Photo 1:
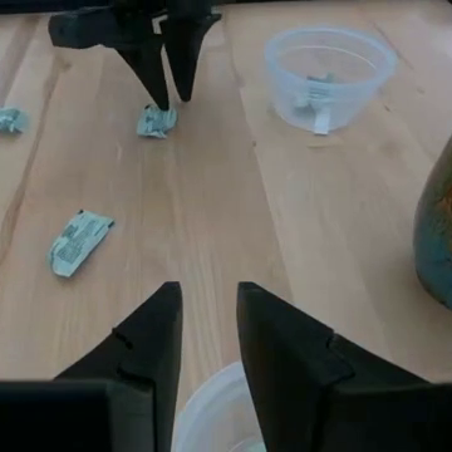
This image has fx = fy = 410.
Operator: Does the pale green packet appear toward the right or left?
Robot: left
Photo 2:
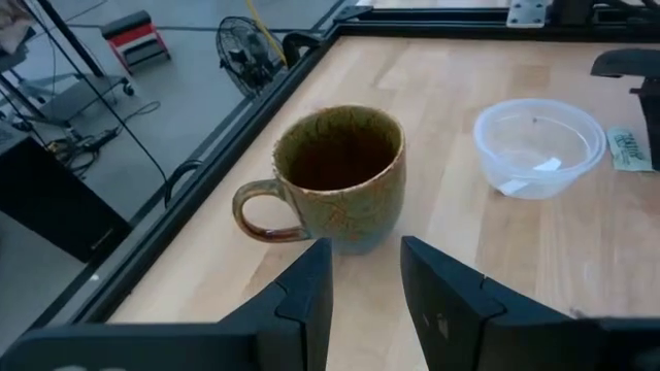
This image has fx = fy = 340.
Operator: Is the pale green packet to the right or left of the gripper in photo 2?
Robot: right
